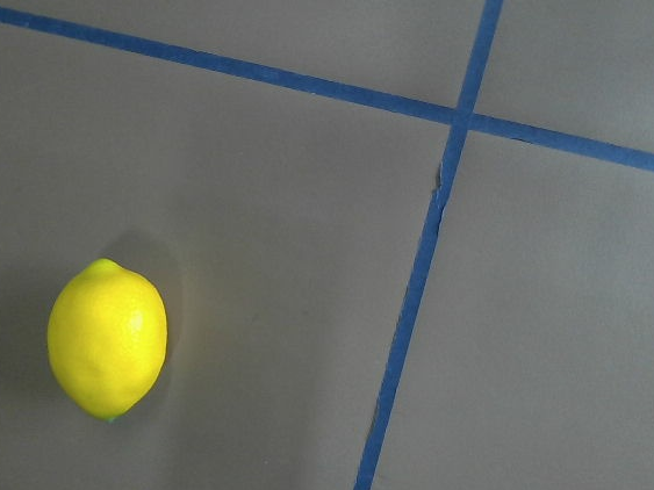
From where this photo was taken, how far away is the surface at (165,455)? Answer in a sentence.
The camera sees the surface at (165,455) at a depth of 35.0 cm.
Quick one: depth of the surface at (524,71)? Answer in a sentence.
In camera coordinates, the surface at (524,71) has a depth of 31.7 cm.
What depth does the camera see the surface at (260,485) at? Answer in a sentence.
The camera is separated from the surface at (260,485) by 34.4 cm.
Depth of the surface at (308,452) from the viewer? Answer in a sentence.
The distance from the camera to the surface at (308,452) is 34.0 cm.
